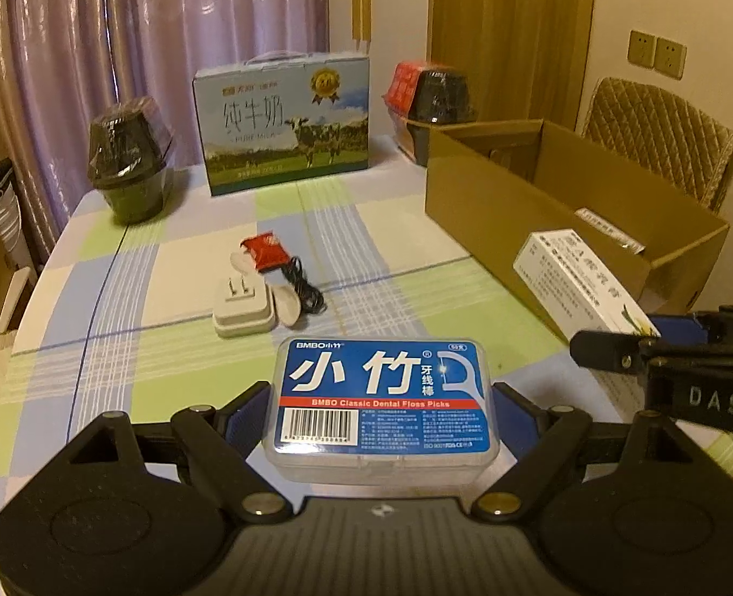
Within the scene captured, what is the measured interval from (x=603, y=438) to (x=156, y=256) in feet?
1.77

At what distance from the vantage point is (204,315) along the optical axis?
0.41 meters

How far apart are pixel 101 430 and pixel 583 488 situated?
10.4cm

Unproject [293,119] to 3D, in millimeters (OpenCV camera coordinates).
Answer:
(-115, -275, 576)

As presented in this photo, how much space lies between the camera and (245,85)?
51.5cm

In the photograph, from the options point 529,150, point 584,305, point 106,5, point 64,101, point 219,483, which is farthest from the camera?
point 64,101

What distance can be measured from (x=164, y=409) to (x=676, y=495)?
36.0 cm

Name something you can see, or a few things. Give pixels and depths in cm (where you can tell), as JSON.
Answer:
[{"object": "white plug", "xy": [243, 306], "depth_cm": 38.1}, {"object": "table", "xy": [120, 293], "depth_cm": 43.4}, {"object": "black cord", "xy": [304, 290]}, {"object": "red packet", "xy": [266, 251], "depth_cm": 46.6}, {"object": "floss pick box", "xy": [380, 406], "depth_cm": 13.4}]

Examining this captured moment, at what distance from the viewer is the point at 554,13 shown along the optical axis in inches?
28.81

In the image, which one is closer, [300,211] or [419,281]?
[419,281]

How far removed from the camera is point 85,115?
1.12 m

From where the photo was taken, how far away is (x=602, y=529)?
47 mm

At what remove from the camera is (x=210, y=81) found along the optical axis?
493 mm

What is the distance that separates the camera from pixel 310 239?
1.683 ft

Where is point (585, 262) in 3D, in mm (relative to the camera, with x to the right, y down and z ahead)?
(120, -19, 198)

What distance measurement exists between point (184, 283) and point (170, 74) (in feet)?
3.97

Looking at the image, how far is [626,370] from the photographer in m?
0.15

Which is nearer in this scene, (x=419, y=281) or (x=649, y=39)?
(x=419, y=281)
